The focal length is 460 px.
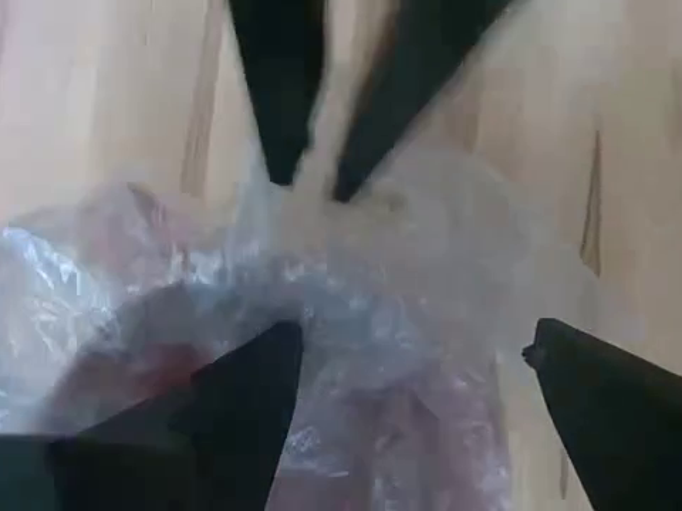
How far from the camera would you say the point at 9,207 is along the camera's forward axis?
180 mm

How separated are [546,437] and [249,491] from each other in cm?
14.7

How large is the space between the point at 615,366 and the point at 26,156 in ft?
0.665

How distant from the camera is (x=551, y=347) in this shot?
0.094 meters

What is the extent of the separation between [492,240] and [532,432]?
7.9cm

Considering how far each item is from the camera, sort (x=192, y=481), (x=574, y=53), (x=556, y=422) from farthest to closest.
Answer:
(x=574, y=53) > (x=556, y=422) > (x=192, y=481)

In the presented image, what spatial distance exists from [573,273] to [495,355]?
46 mm

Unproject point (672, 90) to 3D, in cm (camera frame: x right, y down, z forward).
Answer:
(13.5, -6.7, 17.7)

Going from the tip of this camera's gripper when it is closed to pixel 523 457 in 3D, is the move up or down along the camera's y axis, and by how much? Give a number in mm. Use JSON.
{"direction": "down", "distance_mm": 63}

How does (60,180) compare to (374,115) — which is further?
(60,180)

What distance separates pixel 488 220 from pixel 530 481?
0.107 metres

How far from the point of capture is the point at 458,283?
177mm

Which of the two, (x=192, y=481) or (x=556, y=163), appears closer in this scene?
(x=192, y=481)

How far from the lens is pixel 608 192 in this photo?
17.8 centimetres

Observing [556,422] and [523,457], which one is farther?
[523,457]

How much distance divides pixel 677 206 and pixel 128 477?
21.0 centimetres

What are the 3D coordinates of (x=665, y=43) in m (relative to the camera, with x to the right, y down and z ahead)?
(0.132, -0.086, 0.176)

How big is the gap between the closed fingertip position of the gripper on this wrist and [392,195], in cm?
8.0

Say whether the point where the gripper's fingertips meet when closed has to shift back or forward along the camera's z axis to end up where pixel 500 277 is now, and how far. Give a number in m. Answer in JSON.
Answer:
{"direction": "forward", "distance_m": 0.070}

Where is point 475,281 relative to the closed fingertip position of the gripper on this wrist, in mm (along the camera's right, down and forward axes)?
(35, -9, 69)

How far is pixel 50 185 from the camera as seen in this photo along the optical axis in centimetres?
18.0

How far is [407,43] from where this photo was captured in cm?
6.0

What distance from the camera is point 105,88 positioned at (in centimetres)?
17.9

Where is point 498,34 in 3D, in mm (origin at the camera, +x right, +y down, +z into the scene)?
(62, -87, 177)

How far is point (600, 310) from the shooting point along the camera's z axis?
17.8 centimetres

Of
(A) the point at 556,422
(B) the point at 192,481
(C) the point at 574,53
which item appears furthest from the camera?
(C) the point at 574,53

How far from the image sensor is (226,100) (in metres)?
0.179
